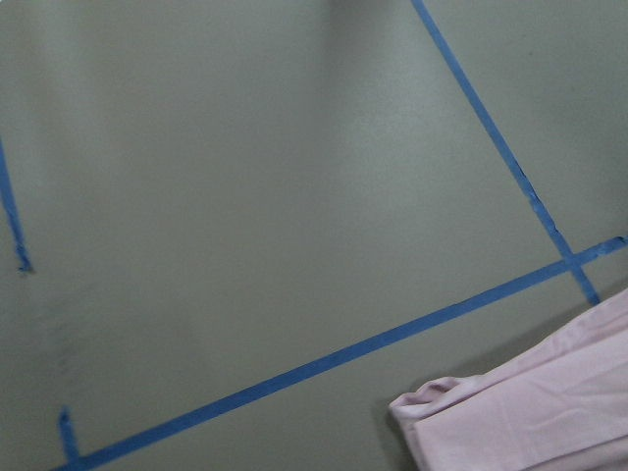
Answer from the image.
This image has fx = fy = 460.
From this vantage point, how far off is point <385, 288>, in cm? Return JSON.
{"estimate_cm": 35.2}
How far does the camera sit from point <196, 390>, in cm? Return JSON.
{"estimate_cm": 32.7}
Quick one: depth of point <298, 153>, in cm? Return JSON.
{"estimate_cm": 38.6}
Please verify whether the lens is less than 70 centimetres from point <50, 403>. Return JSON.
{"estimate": true}
